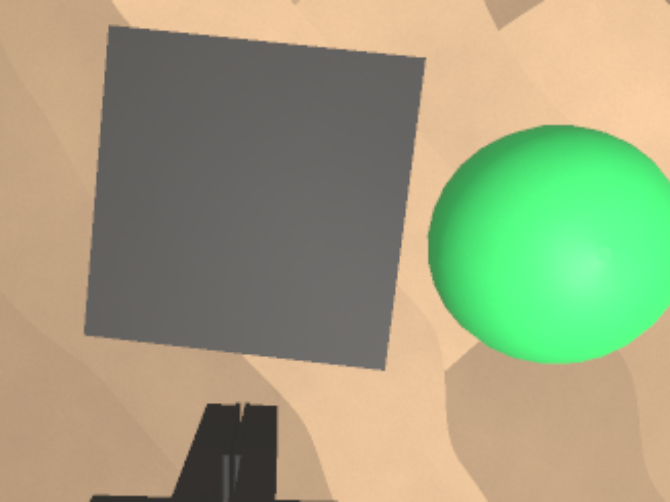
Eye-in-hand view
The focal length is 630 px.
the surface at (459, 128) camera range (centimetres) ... 18.4
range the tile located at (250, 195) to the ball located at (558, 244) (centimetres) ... 8.4
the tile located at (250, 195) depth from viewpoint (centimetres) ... 17.8
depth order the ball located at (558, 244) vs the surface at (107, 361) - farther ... surface at (107, 361)
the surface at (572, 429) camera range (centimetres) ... 19.2
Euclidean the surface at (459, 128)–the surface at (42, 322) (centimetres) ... 13.4
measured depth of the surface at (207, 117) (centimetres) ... 17.6
